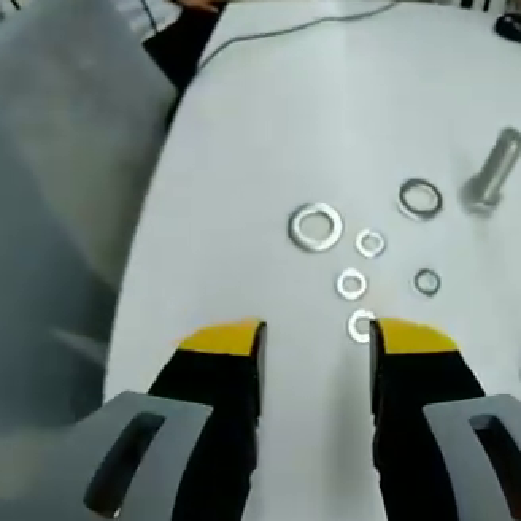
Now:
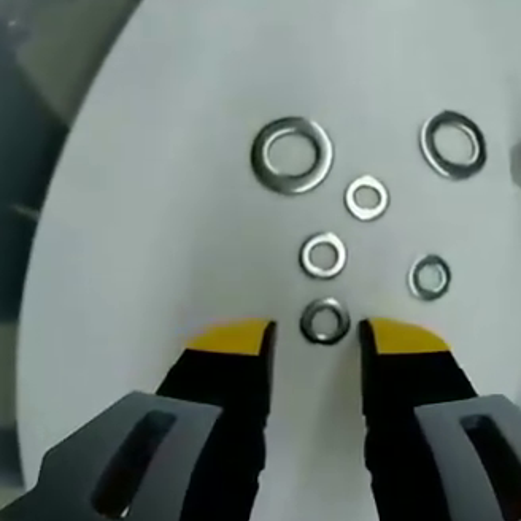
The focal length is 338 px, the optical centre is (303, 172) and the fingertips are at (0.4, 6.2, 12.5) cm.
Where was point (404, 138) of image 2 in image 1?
[385, 202]
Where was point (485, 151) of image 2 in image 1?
[441, 198]
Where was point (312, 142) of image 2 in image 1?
[326, 216]
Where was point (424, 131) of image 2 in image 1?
[397, 194]
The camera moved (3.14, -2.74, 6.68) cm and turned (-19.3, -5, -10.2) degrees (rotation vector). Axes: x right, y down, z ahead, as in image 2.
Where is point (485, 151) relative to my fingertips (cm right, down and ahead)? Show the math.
In image 1: (441, 198)
Lens distortion: too large to triangulate
Depth by eye ≈ 14.7 cm
Right of the camera ≈ 8.8 cm
Down from the camera ≈ -1.0 cm
From the fingertips = (right, down, depth) - fingertips = (8.8, -1.0, 14.7) - (0.4, 6.2, 12.5) = (8.4, -7.2, 2.2) cm
Would closing now pinch that exact spot? no
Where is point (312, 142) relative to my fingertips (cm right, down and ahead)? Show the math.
In image 1: (326, 216)
Lens distortion: small
Corrected for the turn = (326, 216) rotated by (19.3, 5, 10.2) degrees = (358, 108)
Parallax in x = 358 - 312 = 46 px
Pixels from centre = 358 - 303 = 55 px
Depth = (focal length × move right - pixels from centre × move ahead) / parallax = (338 × 3.14 - 55 × 6.68) / 46 = (1061.32 - 367.4) / 46 = 693.92 / 46 = 15.1 cm
Right of the camera = (x - centre x) × depth / focal length = (312 - 303) × 15.1 / 338 = 0.4 cm
Down from the camera = (y - centre y) × depth / focal length = (142 - 172) × 15.1 / 338 = -1.3 cm
From the fingertips = (right, down, depth) - fingertips = (0.4, -1.3, 15.1) - (0.4, 6.2, 12.5) = (0.0, -7.5, 2.6) cm
Would closing now pinch that exact spot? no
